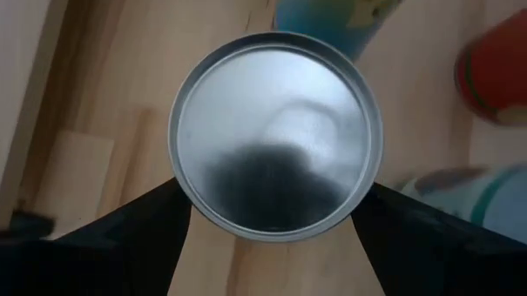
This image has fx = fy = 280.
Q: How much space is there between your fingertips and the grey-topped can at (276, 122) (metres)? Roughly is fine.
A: 0.03
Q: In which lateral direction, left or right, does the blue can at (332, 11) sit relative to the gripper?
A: right
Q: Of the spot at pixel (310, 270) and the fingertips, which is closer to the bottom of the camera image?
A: The spot at pixel (310, 270)
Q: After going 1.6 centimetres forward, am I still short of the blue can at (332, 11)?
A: Yes
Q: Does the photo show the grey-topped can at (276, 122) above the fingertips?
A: Yes
